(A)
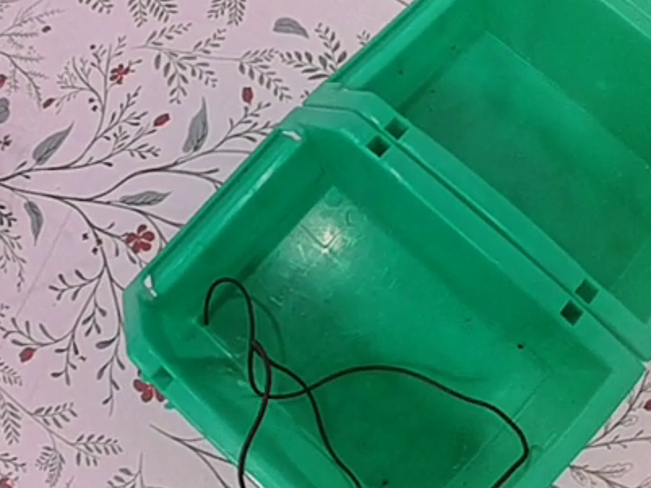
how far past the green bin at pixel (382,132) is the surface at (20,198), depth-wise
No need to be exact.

10 centimeters

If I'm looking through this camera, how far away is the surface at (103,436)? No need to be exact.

26 centimeters

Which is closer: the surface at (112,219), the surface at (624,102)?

the surface at (624,102)

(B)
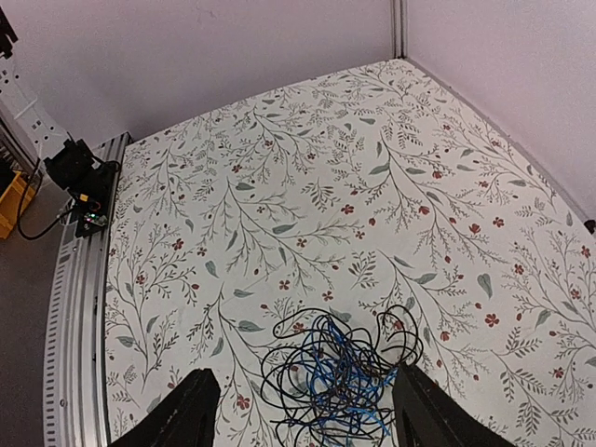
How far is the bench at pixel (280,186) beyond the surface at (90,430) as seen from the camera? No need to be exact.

20 centimeters

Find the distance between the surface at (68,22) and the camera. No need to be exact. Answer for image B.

45 centimeters

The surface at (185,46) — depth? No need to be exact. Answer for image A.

31 centimeters

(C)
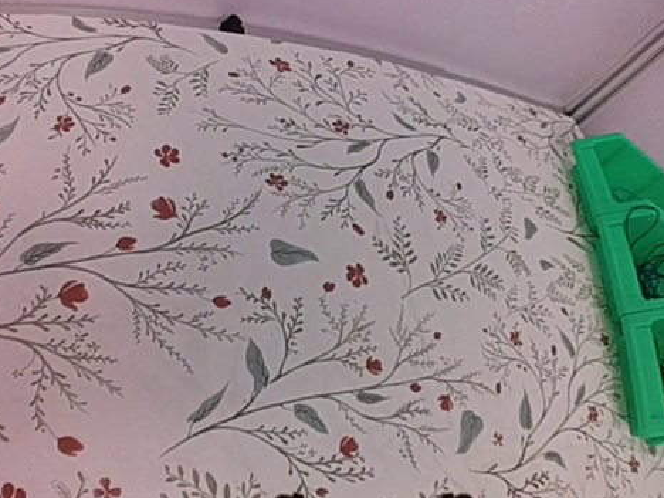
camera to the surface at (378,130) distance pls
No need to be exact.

40 centimeters

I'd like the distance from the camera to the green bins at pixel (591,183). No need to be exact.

49 centimeters

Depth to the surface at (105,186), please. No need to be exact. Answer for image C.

26 centimeters

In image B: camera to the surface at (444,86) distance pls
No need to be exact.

60 centimeters

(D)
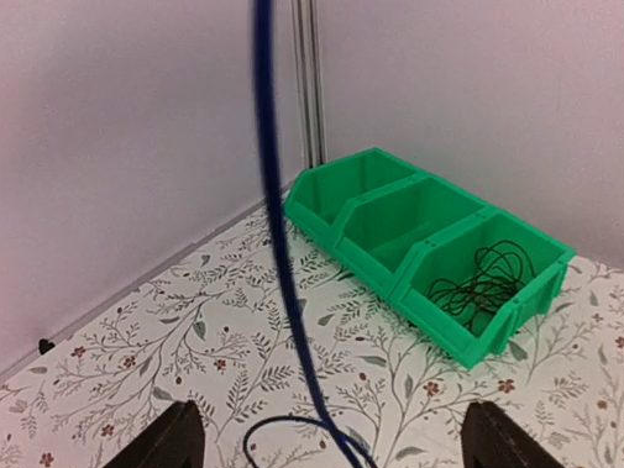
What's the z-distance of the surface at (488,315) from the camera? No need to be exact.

44 centimeters

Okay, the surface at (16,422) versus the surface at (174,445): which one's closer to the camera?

the surface at (174,445)

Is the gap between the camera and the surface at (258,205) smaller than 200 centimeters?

yep

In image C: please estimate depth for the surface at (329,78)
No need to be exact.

40 centimeters

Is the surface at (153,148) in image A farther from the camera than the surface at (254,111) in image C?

nope

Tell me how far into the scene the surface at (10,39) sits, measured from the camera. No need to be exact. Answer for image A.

33 centimeters

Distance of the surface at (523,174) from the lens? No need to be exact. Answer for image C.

48 centimeters

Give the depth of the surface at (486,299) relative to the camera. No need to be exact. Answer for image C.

36 centimeters

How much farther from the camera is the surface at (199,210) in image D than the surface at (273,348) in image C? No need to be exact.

37 centimeters

